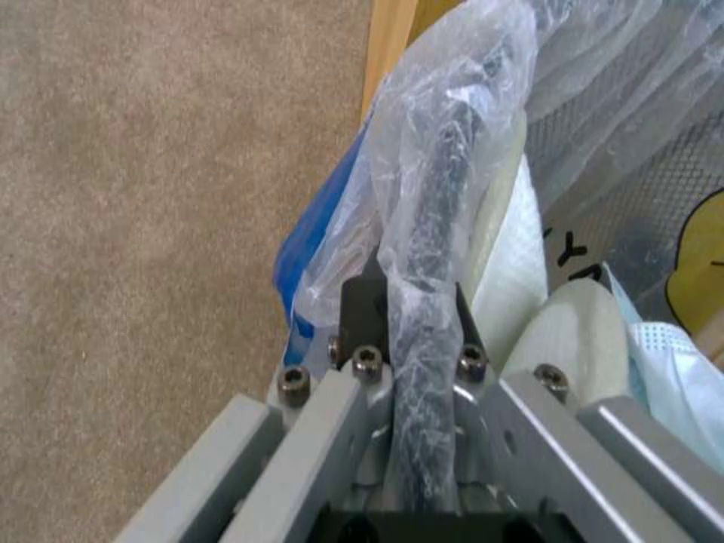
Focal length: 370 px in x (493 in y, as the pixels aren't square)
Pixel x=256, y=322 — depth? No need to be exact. That's 45 cm.
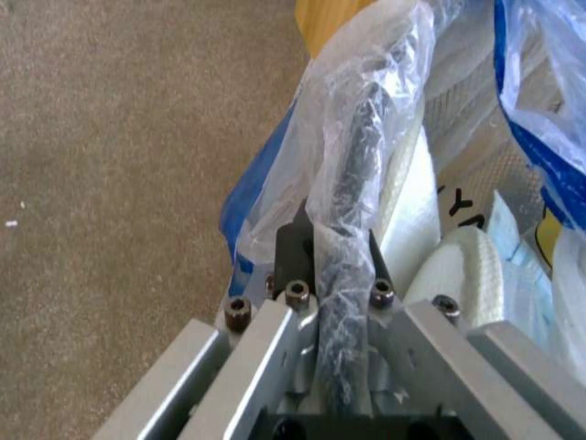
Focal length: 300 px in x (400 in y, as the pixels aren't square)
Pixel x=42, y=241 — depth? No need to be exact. That's 37 cm.
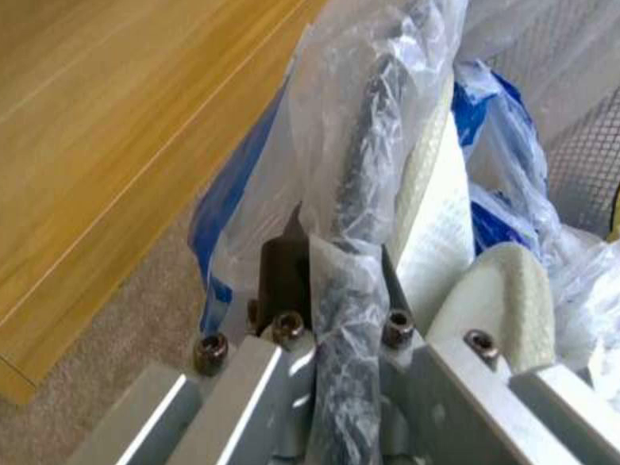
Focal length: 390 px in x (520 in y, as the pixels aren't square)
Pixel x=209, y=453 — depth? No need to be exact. That's 7 cm.
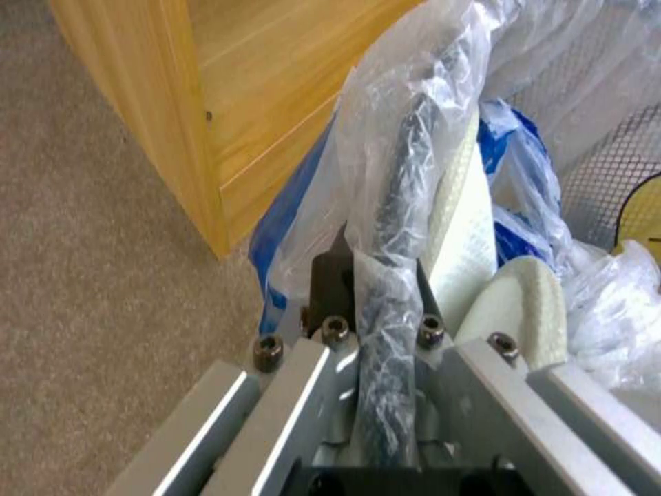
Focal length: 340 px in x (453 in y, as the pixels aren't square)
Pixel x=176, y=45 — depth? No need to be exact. That's 22 cm.
